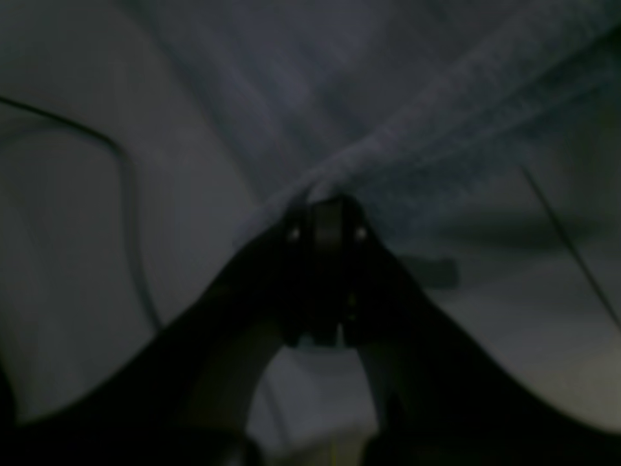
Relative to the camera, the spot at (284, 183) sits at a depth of 16.1 cm.
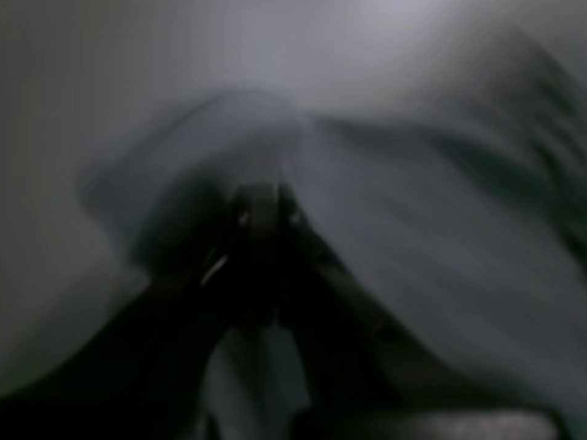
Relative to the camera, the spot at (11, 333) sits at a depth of 13.8 cm.
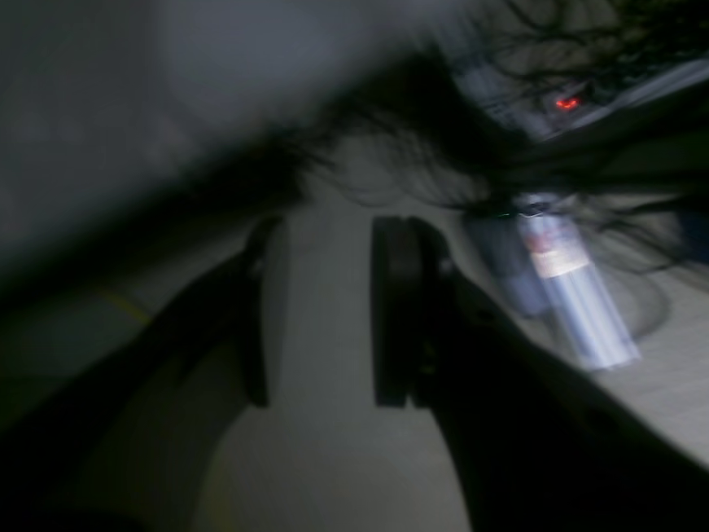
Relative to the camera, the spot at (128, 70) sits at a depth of 14.5 cm.
